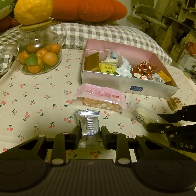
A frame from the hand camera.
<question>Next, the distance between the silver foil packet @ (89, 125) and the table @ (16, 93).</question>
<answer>roughly 7.3 inches</answer>
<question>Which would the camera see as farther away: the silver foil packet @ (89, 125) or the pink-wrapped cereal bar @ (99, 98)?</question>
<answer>the pink-wrapped cereal bar</answer>
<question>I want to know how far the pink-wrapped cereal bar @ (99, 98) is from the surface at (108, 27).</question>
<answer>roughly 13.7 inches</answer>
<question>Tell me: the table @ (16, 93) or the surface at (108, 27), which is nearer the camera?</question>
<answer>the table @ (16, 93)</answer>
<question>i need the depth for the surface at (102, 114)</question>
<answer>roughly 8.3 inches</answer>
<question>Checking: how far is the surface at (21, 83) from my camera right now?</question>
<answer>roughly 8.8 inches</answer>
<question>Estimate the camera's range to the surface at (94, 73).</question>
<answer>roughly 8.5 inches</answer>
